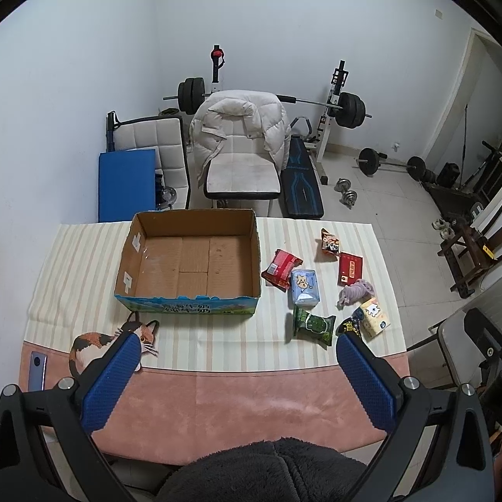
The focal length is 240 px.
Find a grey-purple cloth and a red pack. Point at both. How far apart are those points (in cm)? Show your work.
Grey-purple cloth: at (355, 292), depth ≈ 58.2 cm
Red pack: at (281, 268), depth ≈ 62.4 cm
Difference across the image ≈ 21.2 cm
Depth difference = 62.4 − 58.2 = 4.2 cm
Total distance = √(difference across the image² + depth difference²) = √(21.2² + 4.2²) = 21.6 cm
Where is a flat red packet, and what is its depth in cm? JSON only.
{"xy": [350, 268], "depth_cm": 65.3}
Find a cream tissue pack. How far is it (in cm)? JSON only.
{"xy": [374, 318], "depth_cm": 53.8}
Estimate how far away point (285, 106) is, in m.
1.79
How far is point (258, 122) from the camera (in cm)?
122.1
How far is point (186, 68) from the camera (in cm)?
144.0
